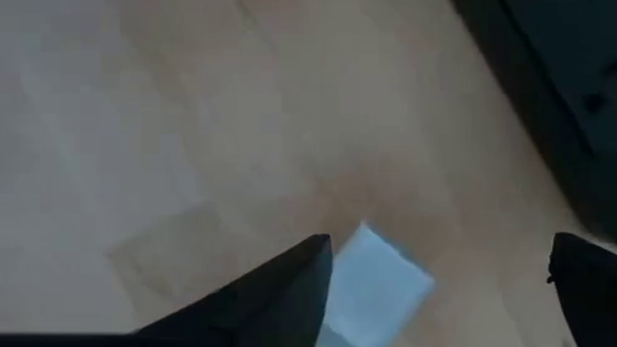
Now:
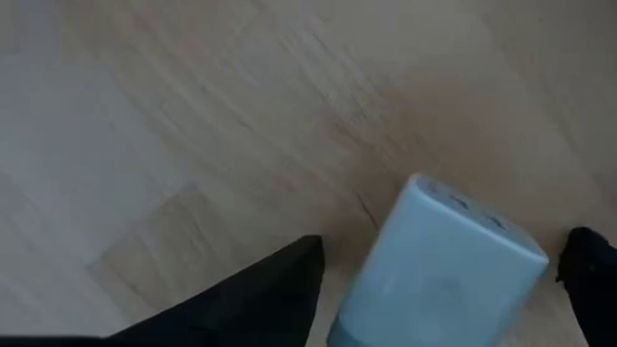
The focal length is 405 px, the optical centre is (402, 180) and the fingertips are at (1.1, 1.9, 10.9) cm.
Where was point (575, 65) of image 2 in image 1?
[468, 173]
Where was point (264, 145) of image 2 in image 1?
[265, 183]
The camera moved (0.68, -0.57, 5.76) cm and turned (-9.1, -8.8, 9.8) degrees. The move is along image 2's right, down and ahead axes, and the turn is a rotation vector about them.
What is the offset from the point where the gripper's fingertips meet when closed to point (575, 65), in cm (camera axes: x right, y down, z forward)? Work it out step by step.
In image 1: (468, 173)
Lens distortion: small
With the camera's turn undone = (468, 173) rotated by (9.1, 8.8, -9.8) degrees = (528, 89)
Shift in x = 528 − 575 = -47 px
Pixels from centre = 528 − 402 = 126 px
Depth = (focal length × move right − pixels from centre × move ahead) ÷ shift = (405 × 0.68 − 126 × 5.76) ÷ (-47) = (275.4 − 725.76) ÷ (-47) = -450.36 ÷ (-47) = 9.6 cm
Right of the camera = (x − centre x) × depth ÷ focal length = (575 − 402) × 9.6 ÷ 405 = 4.1 cm
Down from the camera = (y − centre y) × depth ÷ focal length = (65 − 180) × 9.6 ÷ 405 = -2.7 cm
From the fingertips = (right, down, depth) − fingertips = (4.1, -2.7, 9.6) − (1.1, 1.9, 10.9) = (3.0, -4.6, -1.3) cm
Between the fingers? no
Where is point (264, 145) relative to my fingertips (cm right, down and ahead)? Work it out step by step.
In image 1: (265, 183)
Lens distortion: small
With the camera's turn undone = (265, 183) rotated by (9.1, 8.8, -9.8) degrees = (328, 137)
Shift in x = 328 − 264 = 64 px
Pixels from centre = 328 − 402 = -74 px
Depth = (focal length × move right − pixels from centre × move ahead) ÷ shift = (405 × 0.68 − (-74) × 5.76) ÷ 64 = (275.4 − (-426.24)) ÷ 64 = 701.64 ÷ 64 = 11.0 cm
Right of the camera = (x − centre x) × depth ÷ focal length = (264 − 402) × 11.0 ÷ 405 = -3.7 cm
Down from the camera = (y − centre y) × depth ÷ focal length = (145 − 180) × 11.0 ÷ 405 = -1.0 cm
From the fingertips = (right, down, depth) − fingertips = (-3.7, -1.0, 11.0) − (1.1, 1.9, 10.9) = (-4.8, -2.9, 0.1) cm
Between the fingers? no
